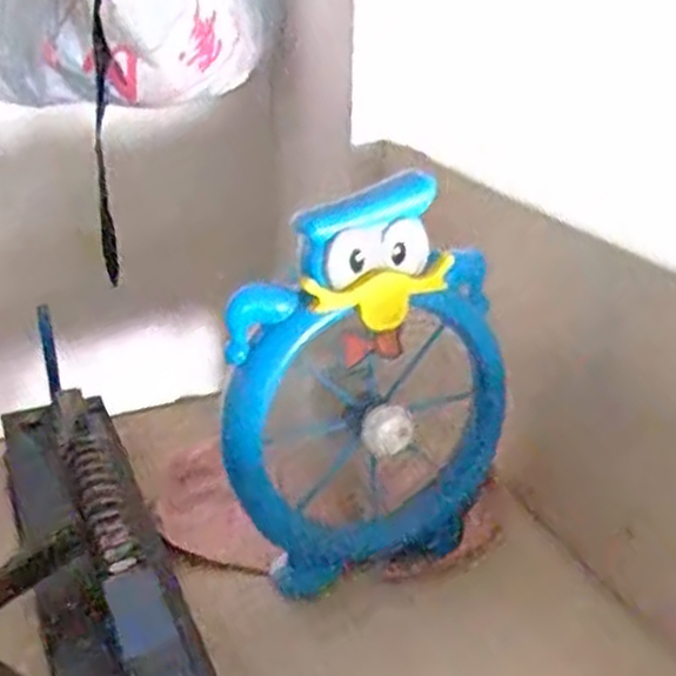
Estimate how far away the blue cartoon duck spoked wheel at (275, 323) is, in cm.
69.0
